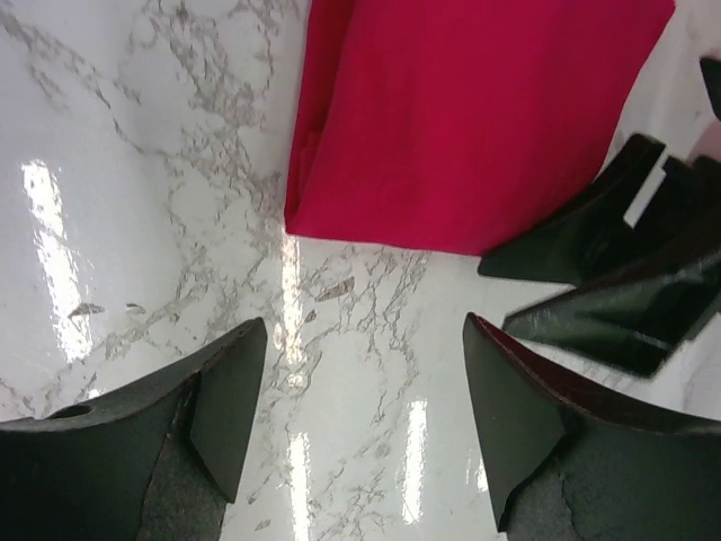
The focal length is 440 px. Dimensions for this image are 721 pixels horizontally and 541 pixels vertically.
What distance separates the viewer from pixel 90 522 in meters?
0.061

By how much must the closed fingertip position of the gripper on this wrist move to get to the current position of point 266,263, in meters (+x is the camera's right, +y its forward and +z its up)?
(-0.052, 0.087, 0.024)

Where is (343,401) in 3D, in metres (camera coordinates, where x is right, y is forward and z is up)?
(-0.015, 0.288, -0.084)

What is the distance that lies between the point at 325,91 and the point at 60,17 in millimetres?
108

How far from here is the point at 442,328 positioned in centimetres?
30.6

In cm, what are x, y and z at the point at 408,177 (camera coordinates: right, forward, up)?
(2.1, 22.6, 4.9)

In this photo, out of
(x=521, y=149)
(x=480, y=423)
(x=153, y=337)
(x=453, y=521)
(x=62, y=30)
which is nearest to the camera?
(x=480, y=423)

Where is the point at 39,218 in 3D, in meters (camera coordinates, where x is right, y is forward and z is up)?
(-0.139, 0.186, 0.023)

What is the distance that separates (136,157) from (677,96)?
38.2 cm

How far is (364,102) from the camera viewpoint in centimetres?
20.7

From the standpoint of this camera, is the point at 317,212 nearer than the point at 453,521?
Yes

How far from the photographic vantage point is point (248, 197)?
0.727 ft

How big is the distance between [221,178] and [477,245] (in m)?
0.151

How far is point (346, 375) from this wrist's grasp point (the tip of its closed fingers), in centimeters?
14.2

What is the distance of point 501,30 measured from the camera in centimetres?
22.5

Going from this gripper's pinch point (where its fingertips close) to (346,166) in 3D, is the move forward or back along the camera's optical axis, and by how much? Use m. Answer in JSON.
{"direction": "forward", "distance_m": 0.063}

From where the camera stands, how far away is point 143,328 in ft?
0.718

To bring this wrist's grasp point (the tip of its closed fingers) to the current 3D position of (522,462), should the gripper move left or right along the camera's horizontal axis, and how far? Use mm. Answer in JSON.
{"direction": "right", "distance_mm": 35}

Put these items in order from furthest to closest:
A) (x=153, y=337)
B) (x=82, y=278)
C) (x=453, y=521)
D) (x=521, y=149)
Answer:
1. (x=453, y=521)
2. (x=521, y=149)
3. (x=153, y=337)
4. (x=82, y=278)

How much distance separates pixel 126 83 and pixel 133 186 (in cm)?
4.3

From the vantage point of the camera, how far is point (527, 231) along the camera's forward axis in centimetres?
27.0

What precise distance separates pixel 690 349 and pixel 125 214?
1.804ft

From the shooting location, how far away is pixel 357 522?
330 millimetres

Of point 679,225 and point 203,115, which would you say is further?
point 679,225

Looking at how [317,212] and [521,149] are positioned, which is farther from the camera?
[521,149]

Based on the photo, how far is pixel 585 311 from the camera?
0.734ft

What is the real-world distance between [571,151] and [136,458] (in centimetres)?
27.0
